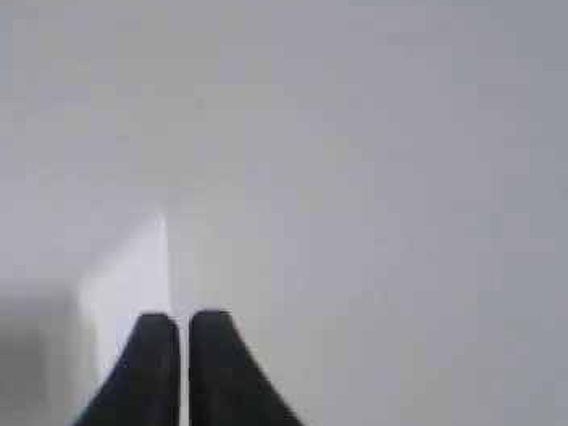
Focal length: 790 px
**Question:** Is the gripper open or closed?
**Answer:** The gripper is nearly closed, with only a narrow gap between its fingers.

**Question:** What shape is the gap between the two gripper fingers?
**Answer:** A thin vertical strip

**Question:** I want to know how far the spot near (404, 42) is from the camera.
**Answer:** 65.5 cm

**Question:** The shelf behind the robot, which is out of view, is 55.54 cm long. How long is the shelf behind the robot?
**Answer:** 55.54 cm

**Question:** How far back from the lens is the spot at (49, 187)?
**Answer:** 68.6 cm

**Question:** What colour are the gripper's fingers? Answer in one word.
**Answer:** Black

